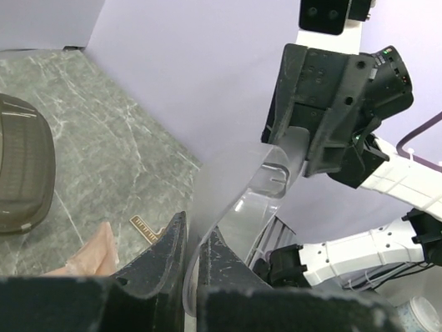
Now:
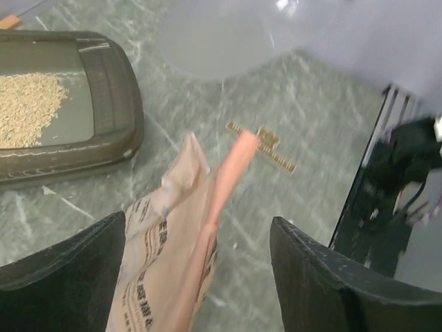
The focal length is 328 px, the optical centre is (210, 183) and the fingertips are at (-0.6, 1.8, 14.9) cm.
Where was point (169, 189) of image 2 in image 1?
[73, 273]
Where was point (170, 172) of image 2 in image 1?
[77, 255]
